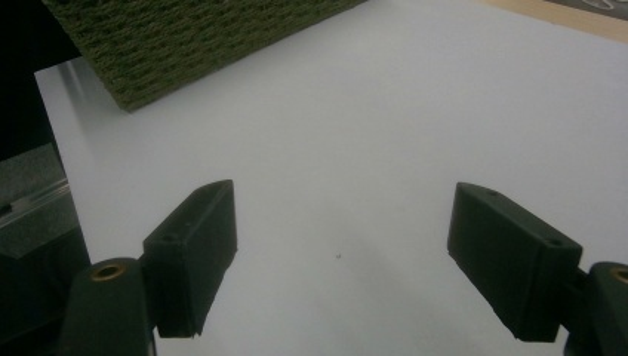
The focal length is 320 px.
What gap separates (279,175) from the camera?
0.858 feet

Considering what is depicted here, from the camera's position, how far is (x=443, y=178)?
0.791 ft

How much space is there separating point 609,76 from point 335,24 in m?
0.291

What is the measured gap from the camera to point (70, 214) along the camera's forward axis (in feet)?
3.590

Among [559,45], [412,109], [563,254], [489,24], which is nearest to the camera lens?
[563,254]

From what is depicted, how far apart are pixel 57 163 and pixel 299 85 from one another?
135.5 centimetres

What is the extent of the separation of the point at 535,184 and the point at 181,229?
24.4cm

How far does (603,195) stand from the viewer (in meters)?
0.216

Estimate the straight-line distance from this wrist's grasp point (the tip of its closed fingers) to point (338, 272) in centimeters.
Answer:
10.7

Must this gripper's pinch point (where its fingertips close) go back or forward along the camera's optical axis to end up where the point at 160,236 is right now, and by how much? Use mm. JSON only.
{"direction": "back", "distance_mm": 44}

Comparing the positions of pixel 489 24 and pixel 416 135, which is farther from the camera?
pixel 489 24

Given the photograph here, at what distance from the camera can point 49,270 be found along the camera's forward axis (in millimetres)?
292

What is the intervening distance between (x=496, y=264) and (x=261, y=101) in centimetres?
28.5

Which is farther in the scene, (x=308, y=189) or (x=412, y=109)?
(x=412, y=109)

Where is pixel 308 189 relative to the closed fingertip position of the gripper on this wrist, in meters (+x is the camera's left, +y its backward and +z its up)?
(0.012, -0.137, -0.002)

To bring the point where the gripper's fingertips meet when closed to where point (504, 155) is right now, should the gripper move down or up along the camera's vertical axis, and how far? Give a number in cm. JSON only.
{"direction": "up", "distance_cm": 2.4}

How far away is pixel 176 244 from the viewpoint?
6.6 centimetres

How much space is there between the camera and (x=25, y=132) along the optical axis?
1132mm

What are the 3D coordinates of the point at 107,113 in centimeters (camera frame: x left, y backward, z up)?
(22.2, -34.5, 6.9)

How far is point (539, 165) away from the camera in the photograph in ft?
0.781

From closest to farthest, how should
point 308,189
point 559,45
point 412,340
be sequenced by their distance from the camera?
point 412,340, point 308,189, point 559,45

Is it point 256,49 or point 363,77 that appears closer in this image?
point 363,77

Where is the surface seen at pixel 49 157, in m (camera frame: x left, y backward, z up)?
(1.058, -1.281, 0.080)

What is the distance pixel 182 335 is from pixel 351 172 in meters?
0.198

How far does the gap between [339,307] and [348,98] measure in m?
0.199

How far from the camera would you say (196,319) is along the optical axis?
0.231ft

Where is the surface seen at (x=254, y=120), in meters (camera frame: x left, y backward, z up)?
(0.057, -0.309, 0.055)
